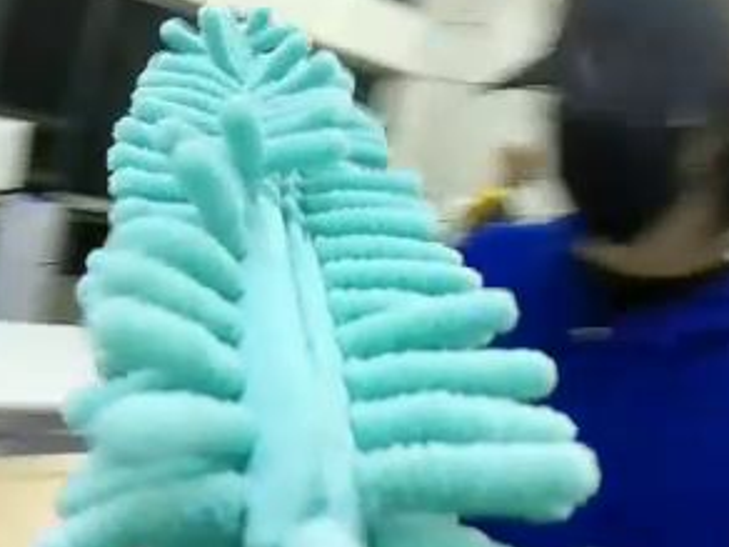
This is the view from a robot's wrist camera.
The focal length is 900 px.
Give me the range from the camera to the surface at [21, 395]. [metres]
1.791 metres.
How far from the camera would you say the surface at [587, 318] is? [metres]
0.739 metres.
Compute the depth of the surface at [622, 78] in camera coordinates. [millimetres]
641 millimetres.
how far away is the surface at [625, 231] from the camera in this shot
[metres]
0.687 metres.
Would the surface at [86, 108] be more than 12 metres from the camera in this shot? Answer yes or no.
No.
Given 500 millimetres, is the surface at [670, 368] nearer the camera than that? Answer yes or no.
No.
